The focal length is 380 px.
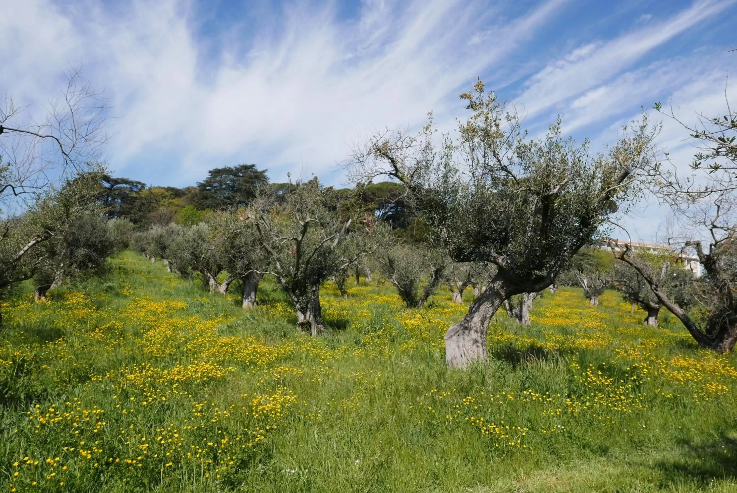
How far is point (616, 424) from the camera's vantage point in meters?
6.76

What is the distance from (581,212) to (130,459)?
969cm

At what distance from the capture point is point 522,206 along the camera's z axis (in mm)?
9352

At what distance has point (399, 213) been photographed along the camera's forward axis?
51.2ft

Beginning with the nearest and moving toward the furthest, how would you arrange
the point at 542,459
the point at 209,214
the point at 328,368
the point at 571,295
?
the point at 542,459 < the point at 328,368 < the point at 209,214 < the point at 571,295

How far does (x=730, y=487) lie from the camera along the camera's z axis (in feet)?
15.6

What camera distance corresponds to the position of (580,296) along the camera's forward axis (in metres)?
46.3

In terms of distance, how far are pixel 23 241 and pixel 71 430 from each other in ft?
35.7

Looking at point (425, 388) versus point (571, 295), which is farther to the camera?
point (571, 295)

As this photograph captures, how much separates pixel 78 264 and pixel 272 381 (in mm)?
19790

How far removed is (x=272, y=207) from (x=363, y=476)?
1719 cm

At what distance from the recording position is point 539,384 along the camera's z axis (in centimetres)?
827

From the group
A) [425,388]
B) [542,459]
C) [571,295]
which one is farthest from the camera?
[571,295]

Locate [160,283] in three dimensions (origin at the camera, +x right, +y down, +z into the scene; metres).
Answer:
(-14.11, 2.52, 25.72)

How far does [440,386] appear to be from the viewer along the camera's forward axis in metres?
8.27

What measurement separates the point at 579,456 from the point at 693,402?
377 centimetres

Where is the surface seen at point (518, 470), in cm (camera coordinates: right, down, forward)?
(216, 322, 546)

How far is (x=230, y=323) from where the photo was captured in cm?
1519

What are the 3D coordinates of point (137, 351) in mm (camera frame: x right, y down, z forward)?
(-6467, 2932, 10656)

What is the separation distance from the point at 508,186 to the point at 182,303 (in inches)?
646

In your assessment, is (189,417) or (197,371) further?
(197,371)

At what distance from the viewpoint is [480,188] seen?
963 cm

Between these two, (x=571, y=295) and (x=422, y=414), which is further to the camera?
(x=571, y=295)
